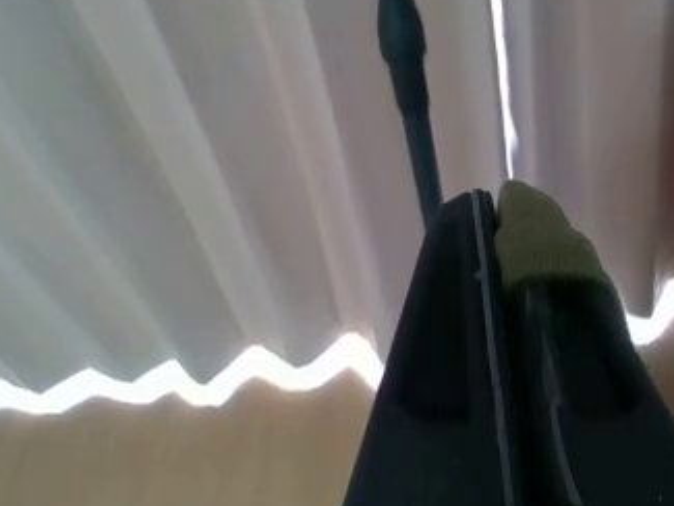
> how far the point at (320, 312) from the point at (160, 13)
Answer in cm. Number only.
51.9
> The point at (11, 110) or the point at (27, 363): which one is farther away from the camera?
point at (27, 363)
> quick check: the point at (347, 434) or the point at (181, 179) closer to cam?
point at (181, 179)
> How far does the camera sit from the point at (160, 13) (cm)? Number only.
77.0
> Which sits closer to the camera, the point at (320, 312) or the point at (52, 463), in this frame?
point at (320, 312)
> How far apart, point to point, are the point at (347, 434) and the point at (181, 179) (cm)? Number only.
53.6
